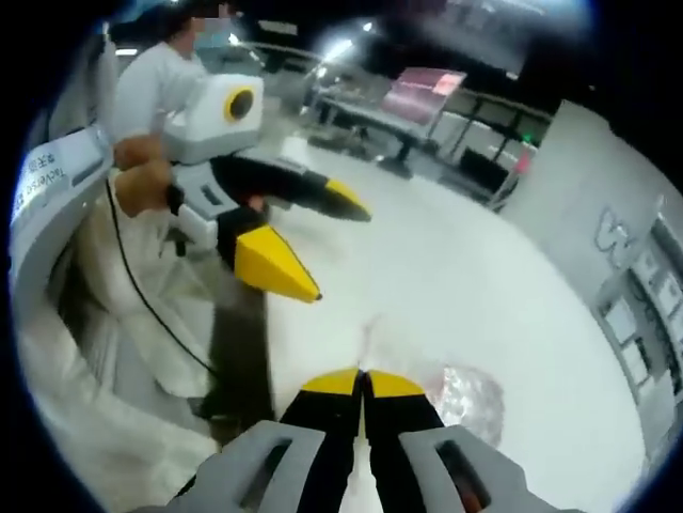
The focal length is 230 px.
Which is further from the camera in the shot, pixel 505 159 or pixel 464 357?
pixel 505 159

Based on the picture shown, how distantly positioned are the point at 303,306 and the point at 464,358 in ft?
0.46

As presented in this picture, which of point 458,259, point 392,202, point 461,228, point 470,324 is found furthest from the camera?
point 461,228

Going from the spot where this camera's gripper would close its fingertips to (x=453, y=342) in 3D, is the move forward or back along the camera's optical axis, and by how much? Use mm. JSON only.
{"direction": "forward", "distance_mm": 50}

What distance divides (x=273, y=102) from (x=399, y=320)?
3.80 m

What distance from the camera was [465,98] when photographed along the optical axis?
10.117 ft

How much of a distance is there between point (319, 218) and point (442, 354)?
0.18 metres

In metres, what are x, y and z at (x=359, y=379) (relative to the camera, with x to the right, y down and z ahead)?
(0.002, 0.058, 0.104)

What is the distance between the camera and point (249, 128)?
142 mm

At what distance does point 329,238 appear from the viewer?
225 mm

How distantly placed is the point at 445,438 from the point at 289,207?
0.20 metres

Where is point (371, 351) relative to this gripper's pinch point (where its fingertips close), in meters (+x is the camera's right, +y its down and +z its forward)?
(-0.001, 0.002, 0.017)

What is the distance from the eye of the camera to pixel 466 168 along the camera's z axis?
2895mm

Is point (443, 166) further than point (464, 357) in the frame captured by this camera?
Yes

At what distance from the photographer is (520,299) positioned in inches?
12.19

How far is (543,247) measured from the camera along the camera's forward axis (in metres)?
1.95

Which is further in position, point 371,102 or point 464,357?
point 371,102

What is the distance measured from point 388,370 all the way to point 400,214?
0.27 meters

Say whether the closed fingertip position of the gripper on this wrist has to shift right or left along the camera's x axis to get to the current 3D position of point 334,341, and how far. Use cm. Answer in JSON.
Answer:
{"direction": "left", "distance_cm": 2.5}

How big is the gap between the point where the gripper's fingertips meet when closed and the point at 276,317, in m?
0.07

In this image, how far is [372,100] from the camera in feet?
11.78

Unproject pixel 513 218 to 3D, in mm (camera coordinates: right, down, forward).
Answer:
(1939, -581, 2252)

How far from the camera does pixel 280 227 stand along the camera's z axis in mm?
208

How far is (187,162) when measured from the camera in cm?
10.9

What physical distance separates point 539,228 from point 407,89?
239.6 centimetres

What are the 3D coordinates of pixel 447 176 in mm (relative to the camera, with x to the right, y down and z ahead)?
(930, -902, 2041)

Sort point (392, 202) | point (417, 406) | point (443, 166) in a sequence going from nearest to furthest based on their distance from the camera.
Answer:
point (417, 406), point (392, 202), point (443, 166)
